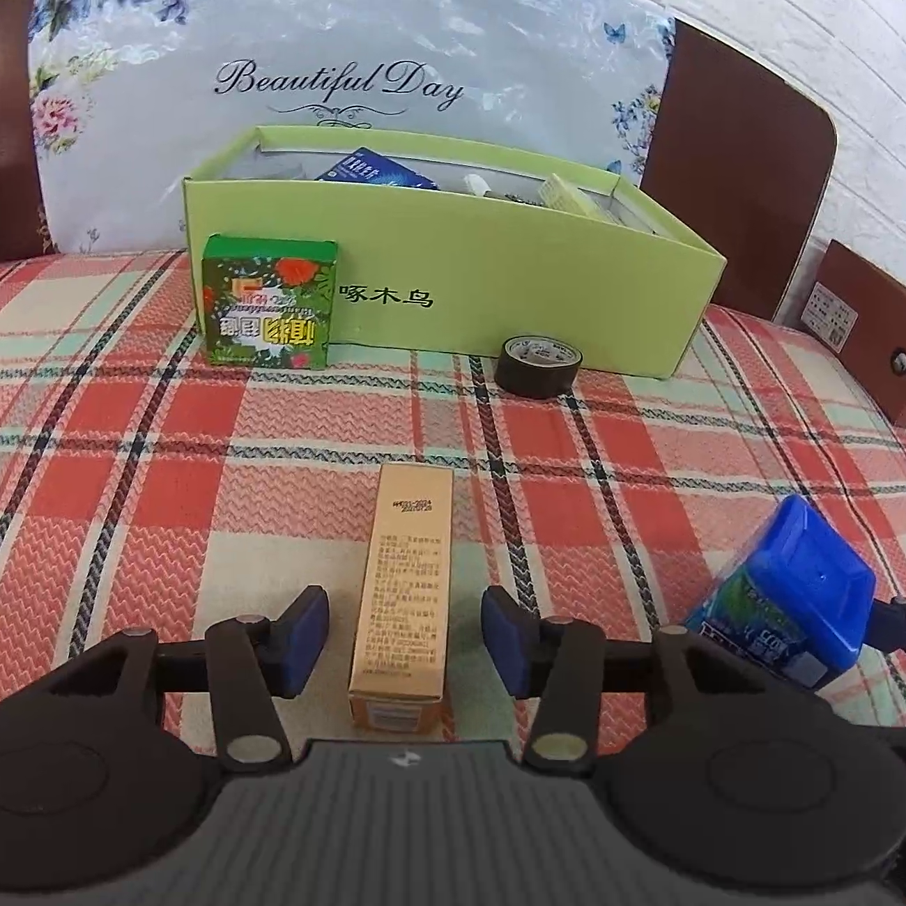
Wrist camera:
The real width of the brown box seen at x=398, y=658 is roughly 22 millimetres.
The nearer to the camera, of the black tape roll seen at x=534, y=366 and the brown box seen at x=398, y=658, is the brown box.
The actual distance between the small green packet seen at x=267, y=290 and the light green box seen at x=500, y=268 is close to 109 millimetres.
Straight-line distance, the brown box seen at x=398, y=658 to the black tape roll seen at x=534, y=366: 170 millimetres.
The small green packet seen at x=267, y=290 lies at roughly 215 millimetres from the camera.
